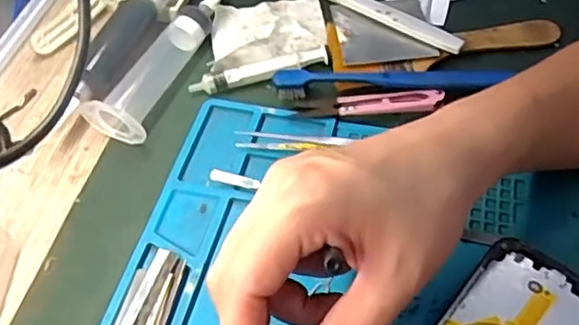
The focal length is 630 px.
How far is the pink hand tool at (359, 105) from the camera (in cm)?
40.9
